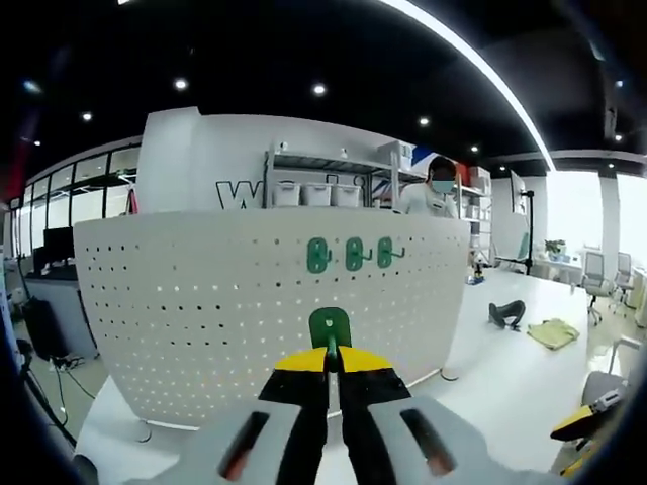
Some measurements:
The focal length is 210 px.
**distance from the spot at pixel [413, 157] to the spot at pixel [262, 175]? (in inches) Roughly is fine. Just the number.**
102

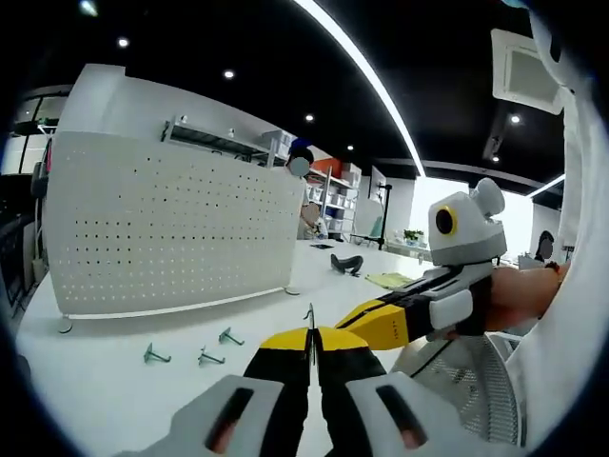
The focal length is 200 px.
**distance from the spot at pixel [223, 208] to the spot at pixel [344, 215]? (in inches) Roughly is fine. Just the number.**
185

